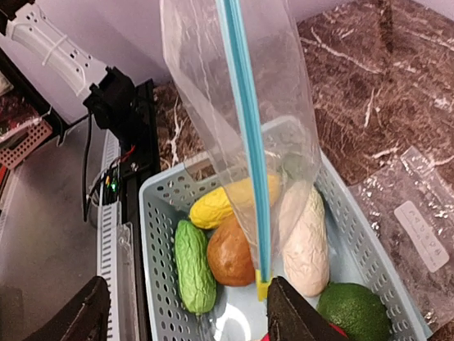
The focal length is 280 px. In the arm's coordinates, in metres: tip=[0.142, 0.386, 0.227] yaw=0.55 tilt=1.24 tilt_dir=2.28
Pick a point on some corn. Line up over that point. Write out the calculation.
Corn: at (215, 208)
Spot straight below the gripper: (277, 334)
Gap right in the image ~ -0.046 m
Gap up in the image ~ 0.148 m
Image right, in the arm's axes = (cos(yaw), sin(yaw)) = (cos(0.55), sin(0.55)) = (0.853, 0.523)
Image up, in the arm's axes = (-sin(yaw), cos(yaw)) = (-0.523, 0.853)
Move = gap right * image right + gap up * image up = -0.046 * (0.853, 0.523) + 0.148 * (-0.523, 0.853) = (-0.117, 0.102) m
Goal = tip + move = (0.142, 0.386) + (-0.117, 0.102) = (0.025, 0.488) m
Distance to move = sqrt((-0.117)**2 + 0.102**2) = 0.155 m
Lined up already (within 0.02 m)? 0.155 >= 0.02, so no
